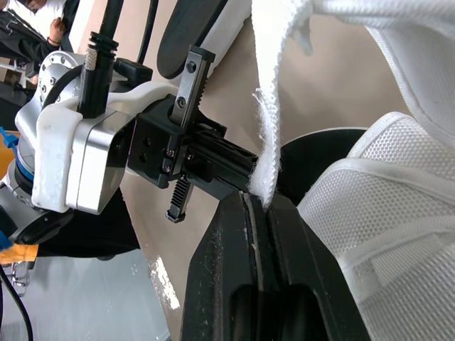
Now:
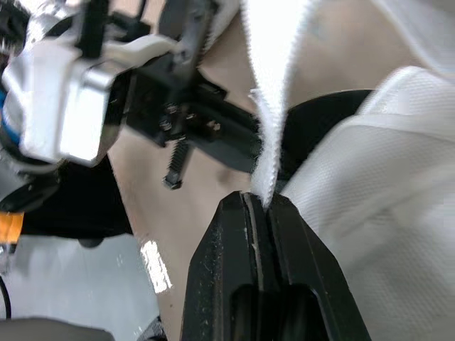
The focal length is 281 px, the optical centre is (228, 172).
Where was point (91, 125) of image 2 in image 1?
[94, 187]
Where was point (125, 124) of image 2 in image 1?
[128, 168]
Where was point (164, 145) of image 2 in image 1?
[165, 185]
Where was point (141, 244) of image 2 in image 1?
[151, 267]
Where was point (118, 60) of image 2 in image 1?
[117, 117]
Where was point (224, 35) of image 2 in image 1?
[221, 67]
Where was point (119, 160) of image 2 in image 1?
[128, 184]
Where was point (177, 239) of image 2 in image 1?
[184, 264]
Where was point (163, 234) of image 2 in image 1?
[170, 259]
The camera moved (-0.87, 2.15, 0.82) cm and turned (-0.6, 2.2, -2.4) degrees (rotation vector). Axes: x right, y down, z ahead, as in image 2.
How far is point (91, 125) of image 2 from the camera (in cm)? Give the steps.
In image 1: (94, 187)
Lens distortion: small
Without the rotation = (94, 187) rotated by (0.6, -2.2, 2.4) degrees = (80, 178)
Parallax in y = 178 − 125 = 53 px
Pixels from centre = 178 − 172 = 6 px
Depth = (focal length × move down − pixels from centre × move ahead) / parallax = (281 × 2.15 − 6 × 0.82) / 53 = (604.15 − 4.92) / 53 = 599.23 / 53 = 11.3 cm
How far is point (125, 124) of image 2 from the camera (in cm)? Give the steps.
In image 1: (128, 168)
Lens distortion: small
Without the rotation = (128, 168) rotated by (0.6, -2.2, 2.4) degrees = (116, 161)
Parallax in y = 161 − 124 = 37 px
Pixels from centre = 161 − 172 = -11 px
Depth = (focal length × move down − pixels from centre × move ahead) / parallax = (281 × 2.15 − (-11) × 0.82) / 37 = (604.15 − (-9.02)) / 37 = 613.17 / 37 = 16.6 cm
